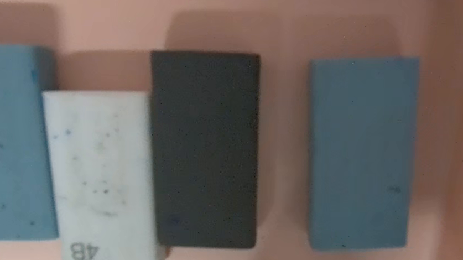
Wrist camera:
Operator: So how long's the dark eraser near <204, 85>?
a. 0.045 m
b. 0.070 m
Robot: a. 0.045 m
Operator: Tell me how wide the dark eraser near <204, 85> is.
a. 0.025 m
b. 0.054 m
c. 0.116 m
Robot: a. 0.025 m
